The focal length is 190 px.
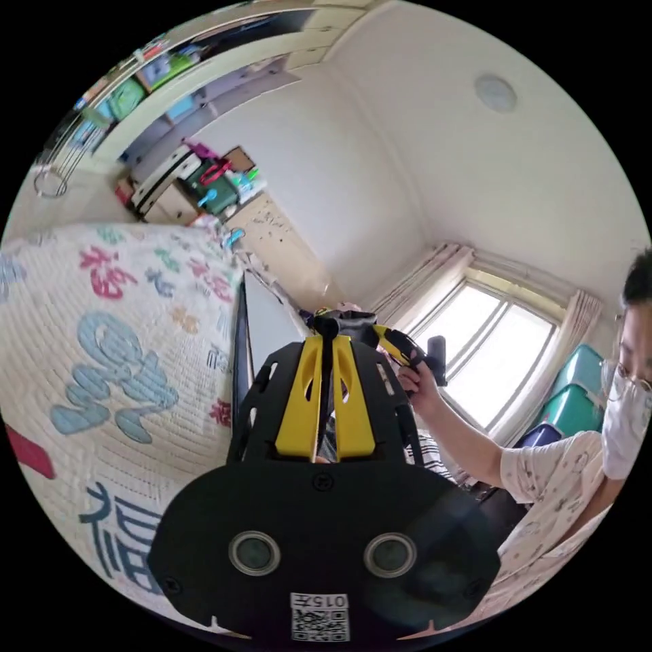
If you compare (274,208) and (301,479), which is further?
(274,208)

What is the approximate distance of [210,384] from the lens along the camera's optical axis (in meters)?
0.271

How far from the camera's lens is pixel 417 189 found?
2.412 meters

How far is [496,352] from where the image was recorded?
1864 mm

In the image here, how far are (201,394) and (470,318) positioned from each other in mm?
3182

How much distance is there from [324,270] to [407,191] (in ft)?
6.574

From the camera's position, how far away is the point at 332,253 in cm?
277.0

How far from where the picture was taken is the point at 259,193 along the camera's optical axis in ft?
6.352

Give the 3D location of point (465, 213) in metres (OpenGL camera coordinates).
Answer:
(2.027, 1.752, -2.043)

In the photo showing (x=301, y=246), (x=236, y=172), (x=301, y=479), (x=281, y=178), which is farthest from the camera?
(x=301, y=246)

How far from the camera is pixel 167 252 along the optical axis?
0.414m

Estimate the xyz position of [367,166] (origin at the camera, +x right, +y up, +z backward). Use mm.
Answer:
(587, 2440, -2129)

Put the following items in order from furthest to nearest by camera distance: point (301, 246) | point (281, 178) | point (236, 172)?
point (301, 246)
point (281, 178)
point (236, 172)

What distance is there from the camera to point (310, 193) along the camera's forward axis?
2.162 metres

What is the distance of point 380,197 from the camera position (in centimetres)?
249.6

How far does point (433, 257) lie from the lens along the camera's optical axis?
2978 millimetres

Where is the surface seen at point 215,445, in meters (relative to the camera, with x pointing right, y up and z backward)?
(-0.145, -0.145, -0.196)

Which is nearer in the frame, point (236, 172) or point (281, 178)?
point (236, 172)

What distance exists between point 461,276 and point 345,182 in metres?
2.385

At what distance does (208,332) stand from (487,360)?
2.760 metres

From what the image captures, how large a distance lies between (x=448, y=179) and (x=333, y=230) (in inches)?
72.90

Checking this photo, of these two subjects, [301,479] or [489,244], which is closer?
[301,479]

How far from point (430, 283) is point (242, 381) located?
3132 millimetres
